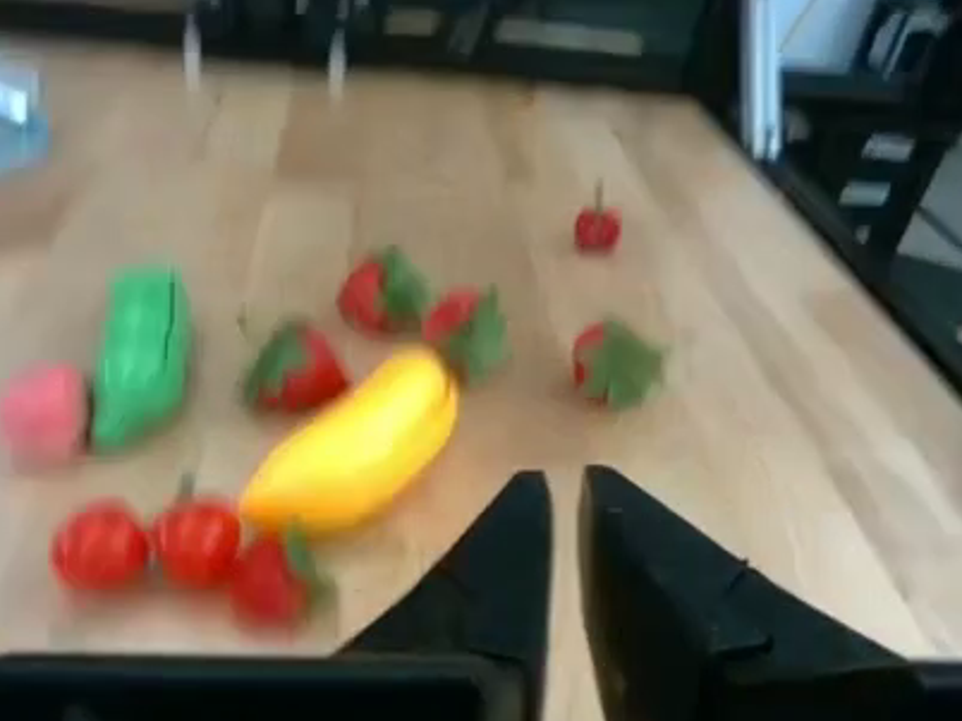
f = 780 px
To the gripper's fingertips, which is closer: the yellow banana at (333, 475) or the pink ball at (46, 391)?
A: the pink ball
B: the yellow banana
B
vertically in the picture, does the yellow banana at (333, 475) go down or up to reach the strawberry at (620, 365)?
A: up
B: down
A
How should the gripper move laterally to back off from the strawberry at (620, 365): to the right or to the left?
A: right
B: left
B
